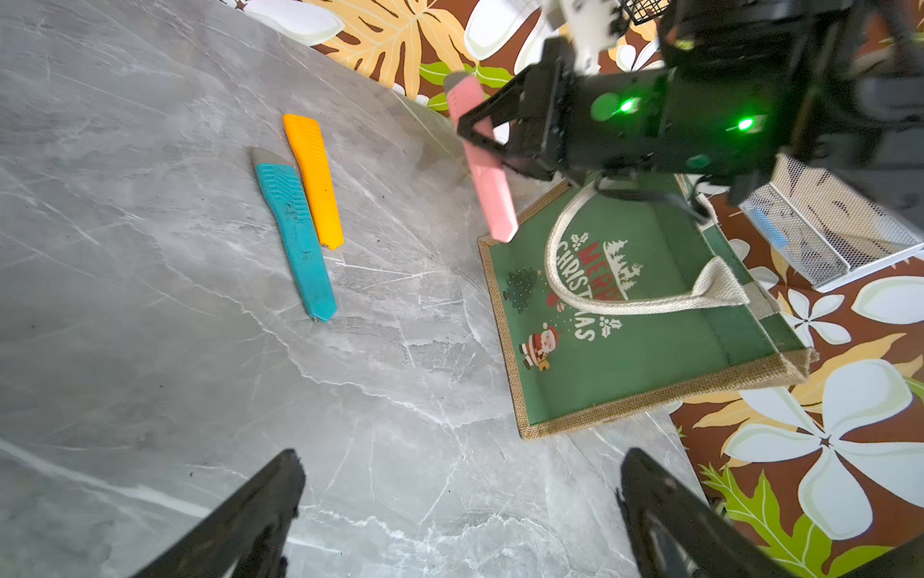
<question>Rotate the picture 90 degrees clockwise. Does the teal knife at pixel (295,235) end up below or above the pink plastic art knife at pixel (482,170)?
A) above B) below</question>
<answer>A) above</answer>
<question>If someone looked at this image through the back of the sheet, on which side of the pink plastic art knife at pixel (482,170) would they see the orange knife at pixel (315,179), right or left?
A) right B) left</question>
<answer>A) right</answer>
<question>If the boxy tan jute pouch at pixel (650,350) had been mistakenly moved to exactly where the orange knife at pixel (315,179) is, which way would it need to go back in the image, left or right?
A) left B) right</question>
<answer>B) right</answer>
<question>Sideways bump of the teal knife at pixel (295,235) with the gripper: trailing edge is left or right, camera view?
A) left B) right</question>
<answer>B) right</answer>
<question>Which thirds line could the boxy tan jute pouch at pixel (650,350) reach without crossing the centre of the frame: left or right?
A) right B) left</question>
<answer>A) right</answer>
